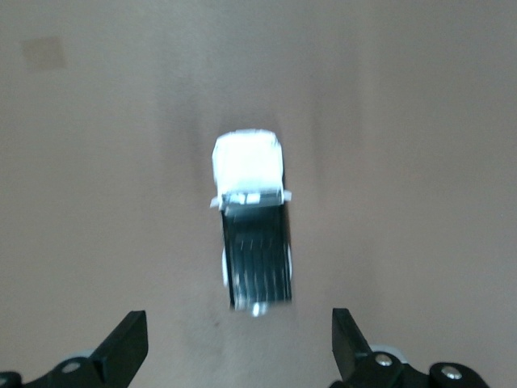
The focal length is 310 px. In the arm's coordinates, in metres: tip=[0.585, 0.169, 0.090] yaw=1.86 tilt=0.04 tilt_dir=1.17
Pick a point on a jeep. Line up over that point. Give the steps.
Jeep: at (252, 235)
Where the gripper would land: (244, 274)
Gap right in the picture ~ 0.007 m
Gap up in the picture ~ 0.028 m
Picture right, in the arm's axes = (cos(yaw), sin(yaw)) = (cos(1.86), sin(1.86)) = (-0.285, 0.958)
Picture up, in the arm's axes = (-sin(yaw), cos(yaw)) = (-0.958, -0.285)
Move = gap right * picture right + gap up * picture up = 0.007 * (-0.285, 0.958) + 0.028 * (-0.958, -0.285) = (-0.029, -0.001) m
Goal = tip + move = (0.585, 0.169) + (-0.029, -0.001) = (0.556, 0.168) m
Length of the move = sqrt((-0.029)**2 + (-0.001)**2) = 0.029 m
Lined up before the move (within 0.02 m)? 0.029 >= 0.02, so no
